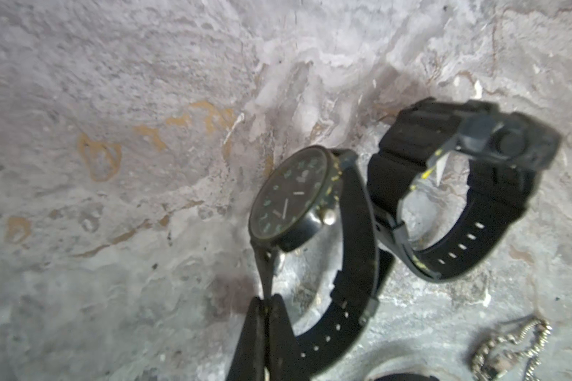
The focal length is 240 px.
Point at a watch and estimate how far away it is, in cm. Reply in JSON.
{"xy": [510, 145], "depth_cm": 8.4}
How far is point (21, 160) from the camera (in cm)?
8.0
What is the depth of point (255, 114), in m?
0.104
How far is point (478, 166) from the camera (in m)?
0.124
